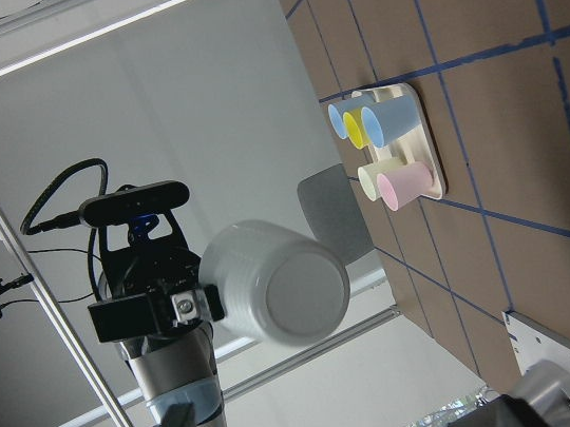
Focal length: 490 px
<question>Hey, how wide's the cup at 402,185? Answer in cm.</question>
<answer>I'd put it at 6.0 cm.</answer>
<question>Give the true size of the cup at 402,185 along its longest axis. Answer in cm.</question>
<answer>close to 9.8 cm</answer>
